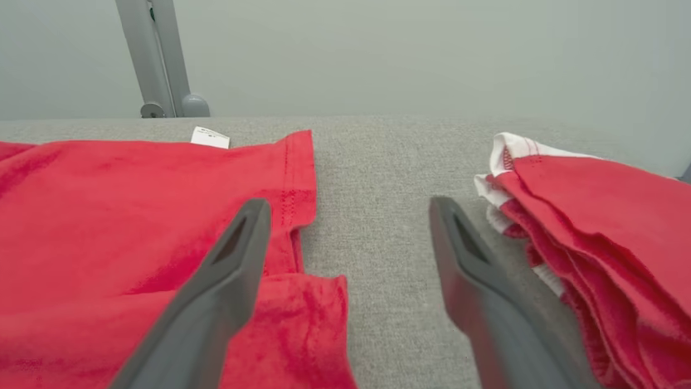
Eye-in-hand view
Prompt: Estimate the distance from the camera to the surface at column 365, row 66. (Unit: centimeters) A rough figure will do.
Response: 63 cm

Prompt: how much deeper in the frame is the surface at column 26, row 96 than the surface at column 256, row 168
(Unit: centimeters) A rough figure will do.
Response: 35 cm

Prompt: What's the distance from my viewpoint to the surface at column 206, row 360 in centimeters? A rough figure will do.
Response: 7 cm

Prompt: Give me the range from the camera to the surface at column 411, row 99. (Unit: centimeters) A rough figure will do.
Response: 67 cm

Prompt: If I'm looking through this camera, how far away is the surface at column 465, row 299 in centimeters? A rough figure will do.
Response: 8 cm

